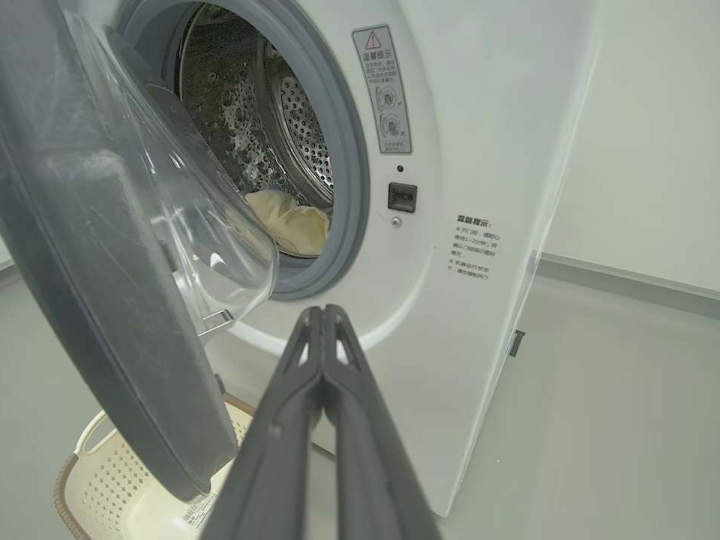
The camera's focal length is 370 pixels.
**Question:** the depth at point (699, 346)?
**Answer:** Close to 81.7 cm.

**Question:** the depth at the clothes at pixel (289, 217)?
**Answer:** Close to 52.6 cm.

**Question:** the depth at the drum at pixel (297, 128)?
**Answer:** Close to 62.5 cm.

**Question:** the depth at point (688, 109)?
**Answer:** Close to 68.6 cm.

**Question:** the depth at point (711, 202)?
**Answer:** Close to 74.8 cm.

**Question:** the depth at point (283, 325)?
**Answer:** Close to 47.3 cm.

